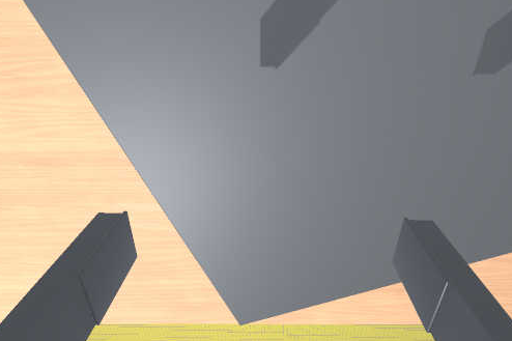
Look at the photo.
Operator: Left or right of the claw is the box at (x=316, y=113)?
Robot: Right, as far as I can tell.
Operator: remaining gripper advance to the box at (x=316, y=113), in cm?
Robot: 8.4 centimeters from the fingertips.
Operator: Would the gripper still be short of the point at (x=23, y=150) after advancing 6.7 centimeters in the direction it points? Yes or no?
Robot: yes
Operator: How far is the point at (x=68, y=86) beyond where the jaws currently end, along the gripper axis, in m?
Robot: 0.155 meters.
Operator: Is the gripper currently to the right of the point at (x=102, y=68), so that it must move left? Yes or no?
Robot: yes
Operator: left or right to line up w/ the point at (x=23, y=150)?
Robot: The point at (x=23, y=150)? left.
